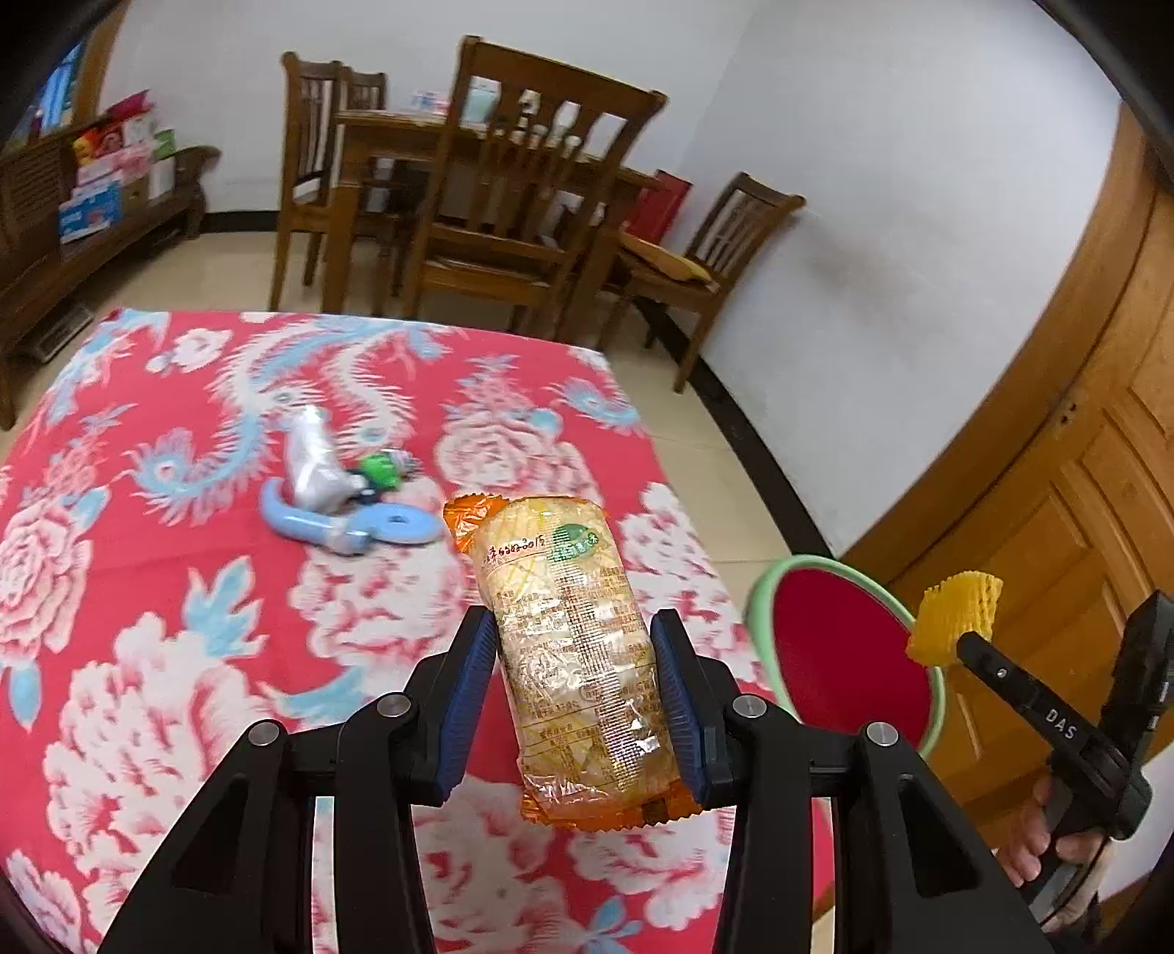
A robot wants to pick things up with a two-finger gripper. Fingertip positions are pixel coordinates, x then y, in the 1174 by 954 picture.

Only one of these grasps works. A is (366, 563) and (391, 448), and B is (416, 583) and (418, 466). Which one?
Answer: A

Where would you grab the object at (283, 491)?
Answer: [[341, 569], [362, 451]]

